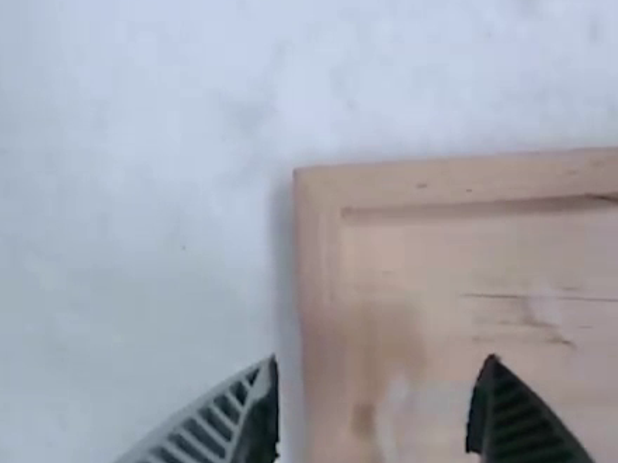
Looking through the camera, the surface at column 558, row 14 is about 5.4 inches away.
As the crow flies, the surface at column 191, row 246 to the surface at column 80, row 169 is 1.2 inches.
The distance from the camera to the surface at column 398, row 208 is 5.5 inches.
